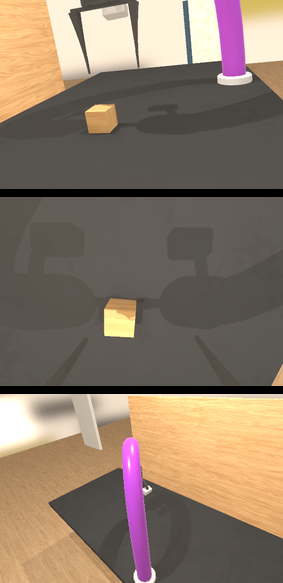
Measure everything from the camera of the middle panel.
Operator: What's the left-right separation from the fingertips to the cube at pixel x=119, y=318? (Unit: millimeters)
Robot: Left 30 mm.
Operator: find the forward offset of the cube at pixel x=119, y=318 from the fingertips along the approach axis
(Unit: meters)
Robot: 0.062 m.
